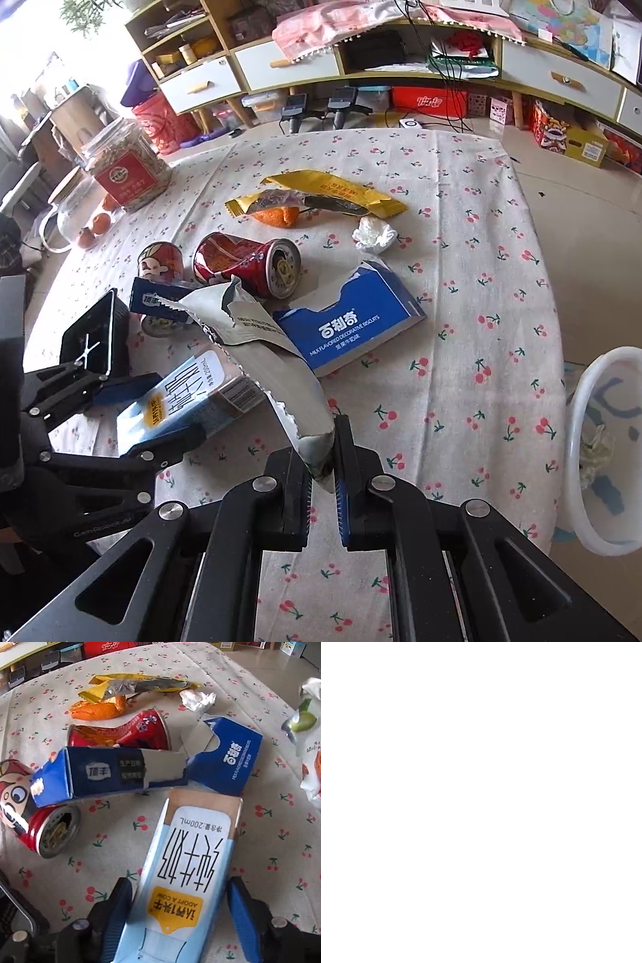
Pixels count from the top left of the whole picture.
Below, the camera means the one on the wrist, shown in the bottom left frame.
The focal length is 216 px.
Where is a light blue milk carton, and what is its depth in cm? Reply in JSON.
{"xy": [184, 888], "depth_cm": 10.2}
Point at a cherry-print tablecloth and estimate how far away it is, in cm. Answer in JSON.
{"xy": [310, 853], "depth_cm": 17.0}
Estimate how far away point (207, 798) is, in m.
0.122
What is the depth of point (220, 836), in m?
0.112
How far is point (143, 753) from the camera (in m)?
0.112
